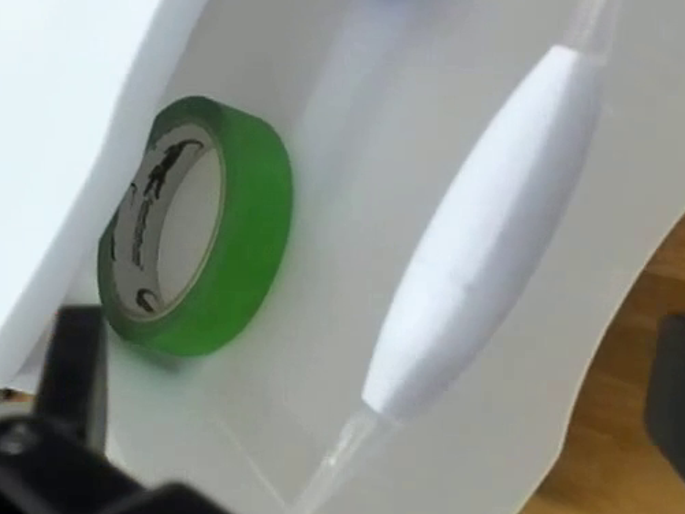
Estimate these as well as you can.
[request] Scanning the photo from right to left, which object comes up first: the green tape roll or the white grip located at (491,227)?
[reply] the white grip
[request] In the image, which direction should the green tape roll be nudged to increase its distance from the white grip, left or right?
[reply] left
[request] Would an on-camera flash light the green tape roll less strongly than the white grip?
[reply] yes
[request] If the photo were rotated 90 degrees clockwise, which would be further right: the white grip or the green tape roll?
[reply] the white grip
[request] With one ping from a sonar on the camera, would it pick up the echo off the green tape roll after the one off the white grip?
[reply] yes
